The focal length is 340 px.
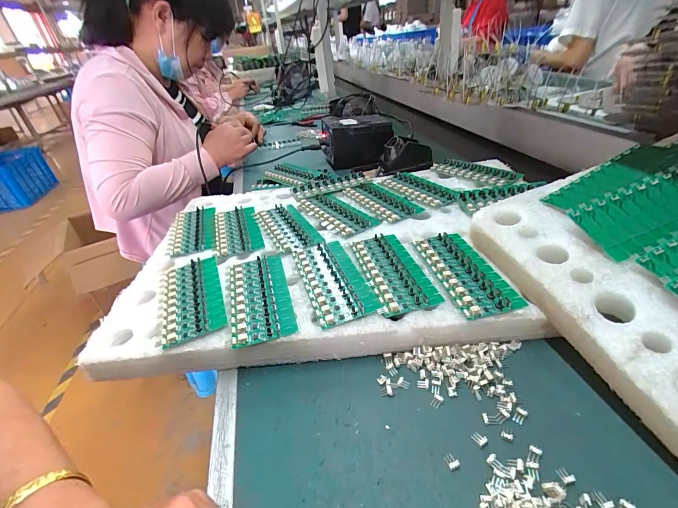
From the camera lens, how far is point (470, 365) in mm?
307

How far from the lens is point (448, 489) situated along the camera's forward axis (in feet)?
0.768

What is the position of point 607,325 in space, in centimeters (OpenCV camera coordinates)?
(21.2, 5.6, 26.8)

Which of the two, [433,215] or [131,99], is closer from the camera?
[433,215]

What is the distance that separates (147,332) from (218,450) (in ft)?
0.479

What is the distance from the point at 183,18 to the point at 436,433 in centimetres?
92.6

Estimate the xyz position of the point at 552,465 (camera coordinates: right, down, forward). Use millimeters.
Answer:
(149, 147, 237)

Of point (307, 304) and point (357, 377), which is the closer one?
point (357, 377)

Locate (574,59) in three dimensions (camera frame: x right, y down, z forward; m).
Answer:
(0.939, -0.778, 1.359)

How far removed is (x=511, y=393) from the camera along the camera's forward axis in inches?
11.12

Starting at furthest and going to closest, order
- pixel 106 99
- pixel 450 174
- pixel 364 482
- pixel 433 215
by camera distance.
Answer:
pixel 106 99 > pixel 450 174 > pixel 433 215 > pixel 364 482

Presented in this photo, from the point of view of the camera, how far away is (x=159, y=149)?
2.671 feet

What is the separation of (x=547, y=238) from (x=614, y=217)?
0.058 metres

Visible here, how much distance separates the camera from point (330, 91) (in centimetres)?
147.6

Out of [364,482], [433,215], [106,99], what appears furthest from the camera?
[106,99]

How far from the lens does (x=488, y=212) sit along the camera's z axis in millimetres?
400

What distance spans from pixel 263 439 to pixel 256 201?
407 millimetres

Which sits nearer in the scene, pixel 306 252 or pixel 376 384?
pixel 376 384

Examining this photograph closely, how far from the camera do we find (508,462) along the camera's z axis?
242mm

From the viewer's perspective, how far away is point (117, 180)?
0.704 meters

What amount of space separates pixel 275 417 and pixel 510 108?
734 millimetres

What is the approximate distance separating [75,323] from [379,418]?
190.1 centimetres

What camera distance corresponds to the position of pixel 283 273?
408 mm
